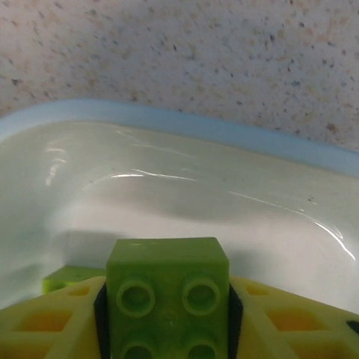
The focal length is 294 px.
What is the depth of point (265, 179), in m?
0.121
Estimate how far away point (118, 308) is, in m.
0.079
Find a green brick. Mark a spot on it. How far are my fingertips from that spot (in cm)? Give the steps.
Where the fingertips would meet: at (166, 291), depth ~ 9.3 cm
Green brick: at (166, 262), depth ~ 7.8 cm
Ahead = object depth - fingertip depth = 7.8 - 9.3 = -1.5 cm
Right of the fingertips ~ 0.0 cm
Down from the fingertips ~ -1.3 cm
Total distance = sqrt(ahead**2 + right**2 + down**2) = sqrt((-1.5)**2 + 0.0**2 + (-1.3)**2) = 2.0 cm
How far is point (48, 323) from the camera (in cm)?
7.1
